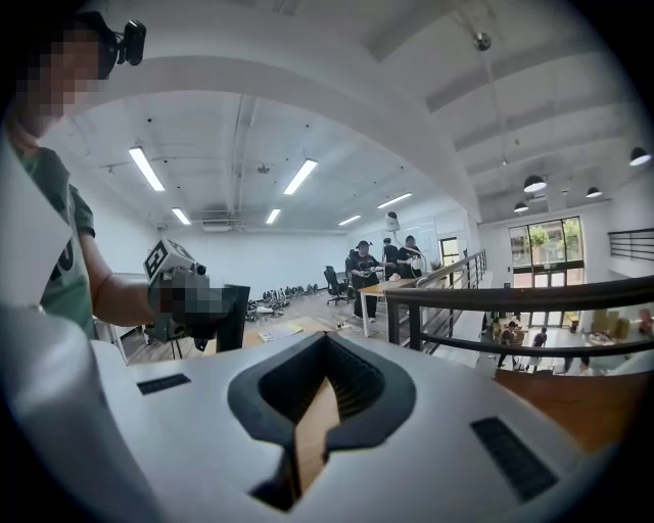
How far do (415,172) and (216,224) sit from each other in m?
6.687

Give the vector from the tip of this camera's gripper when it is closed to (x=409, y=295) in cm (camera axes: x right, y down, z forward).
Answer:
(41.7, 13.5, 60.1)

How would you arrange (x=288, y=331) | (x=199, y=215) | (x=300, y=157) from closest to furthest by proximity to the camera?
(x=288, y=331) < (x=300, y=157) < (x=199, y=215)

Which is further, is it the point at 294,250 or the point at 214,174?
the point at 294,250

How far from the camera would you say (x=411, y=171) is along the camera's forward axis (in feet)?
13.051

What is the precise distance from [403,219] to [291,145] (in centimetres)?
440.3

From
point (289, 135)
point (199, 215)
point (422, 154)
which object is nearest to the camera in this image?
point (422, 154)

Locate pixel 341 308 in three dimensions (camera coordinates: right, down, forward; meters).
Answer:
(0.369, 1.301, 3.815)

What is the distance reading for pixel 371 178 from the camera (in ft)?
14.719

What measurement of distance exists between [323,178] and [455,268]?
13.164 ft

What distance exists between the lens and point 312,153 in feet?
10.125

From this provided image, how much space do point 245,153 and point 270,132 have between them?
60.8cm

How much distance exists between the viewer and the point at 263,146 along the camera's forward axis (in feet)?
8.431

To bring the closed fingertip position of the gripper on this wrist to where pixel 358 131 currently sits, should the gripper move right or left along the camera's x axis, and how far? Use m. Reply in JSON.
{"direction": "right", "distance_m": 0.239}

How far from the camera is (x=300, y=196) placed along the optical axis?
203.78 inches

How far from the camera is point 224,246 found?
4945mm

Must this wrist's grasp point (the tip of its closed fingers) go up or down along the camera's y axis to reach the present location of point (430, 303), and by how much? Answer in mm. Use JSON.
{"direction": "down", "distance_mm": 156}

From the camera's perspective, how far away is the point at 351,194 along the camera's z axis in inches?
219.41

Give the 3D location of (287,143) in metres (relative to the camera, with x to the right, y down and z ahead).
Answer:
(-0.801, -2.319, 2.638)

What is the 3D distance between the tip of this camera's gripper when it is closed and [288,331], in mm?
1007

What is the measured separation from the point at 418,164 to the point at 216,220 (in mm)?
5578

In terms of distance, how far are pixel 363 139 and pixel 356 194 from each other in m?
2.934

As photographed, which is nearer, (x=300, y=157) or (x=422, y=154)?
(x=422, y=154)

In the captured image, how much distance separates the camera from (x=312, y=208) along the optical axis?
6364 millimetres

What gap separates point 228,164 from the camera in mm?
2534

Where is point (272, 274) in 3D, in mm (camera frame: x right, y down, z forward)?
(-2097, 613, 5660)

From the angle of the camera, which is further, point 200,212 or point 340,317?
point 200,212
